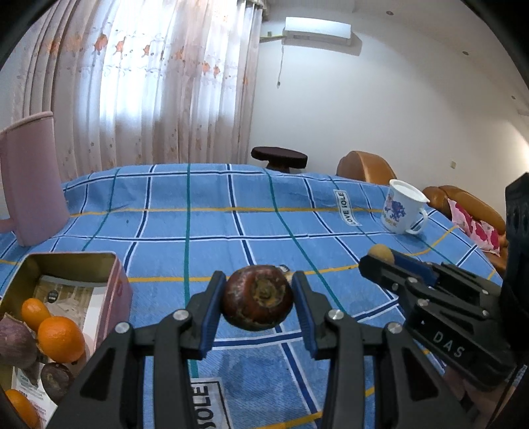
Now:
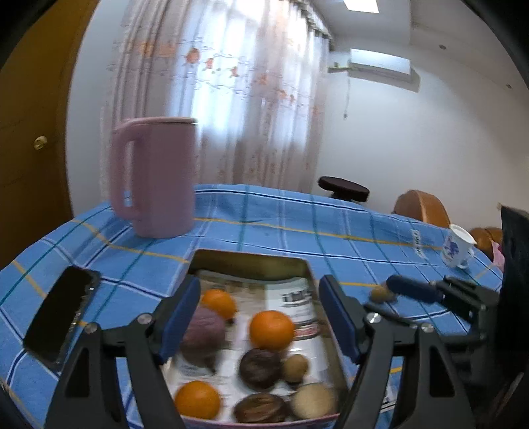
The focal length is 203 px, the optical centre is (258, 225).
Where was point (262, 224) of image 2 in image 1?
[125, 210]
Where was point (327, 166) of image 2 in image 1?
[262, 136]
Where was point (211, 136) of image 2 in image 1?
[125, 121]
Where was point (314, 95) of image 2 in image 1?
[243, 65]
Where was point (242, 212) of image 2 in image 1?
[109, 199]
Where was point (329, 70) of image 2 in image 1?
[261, 39]
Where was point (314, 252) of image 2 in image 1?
[175, 236]
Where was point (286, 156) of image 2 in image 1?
[213, 130]
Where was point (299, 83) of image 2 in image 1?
[226, 54]
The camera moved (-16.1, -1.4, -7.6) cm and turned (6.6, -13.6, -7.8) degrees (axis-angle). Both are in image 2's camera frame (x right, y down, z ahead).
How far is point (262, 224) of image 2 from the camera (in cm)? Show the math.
In image 1: (125, 210)
Lens distortion: too large to triangulate
Depth ≈ 42.7 cm
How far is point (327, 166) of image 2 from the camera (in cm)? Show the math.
In image 1: (262, 136)
Lens distortion: too large to triangulate
Depth ≈ 249.3 cm
